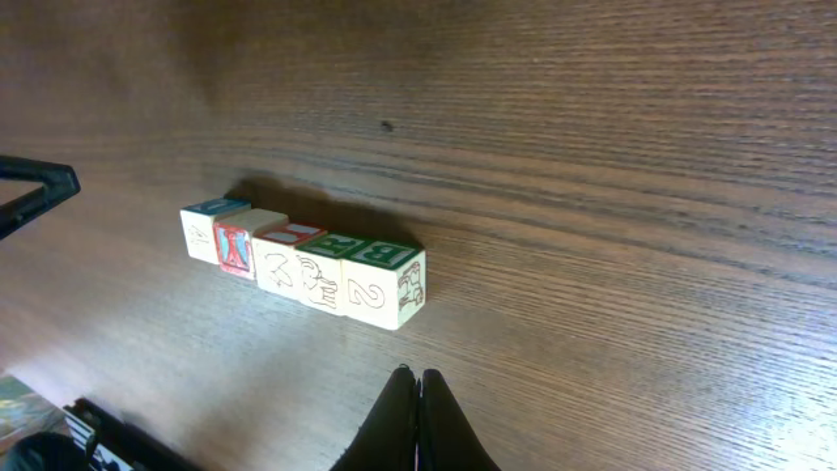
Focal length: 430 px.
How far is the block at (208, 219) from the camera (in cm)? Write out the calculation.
Actual size ~ 3.9 cm
Endpoints: (188, 254), (222, 198)
Size in the image = sqrt((222 - 188)**2 + (254 - 198)**2) = 66 px
Distance = focal length * actual size / size in the image = 430 * 3.9 / 66 = 25.4 cm
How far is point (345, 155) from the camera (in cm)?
21.4
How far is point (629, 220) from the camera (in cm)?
15.7
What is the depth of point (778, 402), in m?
0.150
